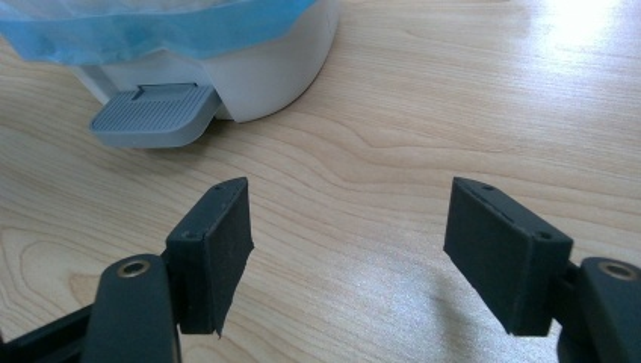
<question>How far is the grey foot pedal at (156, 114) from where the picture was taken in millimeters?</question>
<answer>172 mm</answer>
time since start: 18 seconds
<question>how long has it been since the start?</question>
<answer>it's been 18 seconds since the start.</answer>
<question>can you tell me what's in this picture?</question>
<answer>an open black gripper is over a light wood-grain surface, with a white bin that has a grey ribbed pedal and a blue-edged liner near the top left.</answer>
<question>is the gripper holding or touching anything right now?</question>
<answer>no, its jaws are open with nothing between them.</answer>
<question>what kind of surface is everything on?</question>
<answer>a light wood-grain surface</answer>
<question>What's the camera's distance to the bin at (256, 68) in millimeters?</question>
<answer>169 mm</answer>
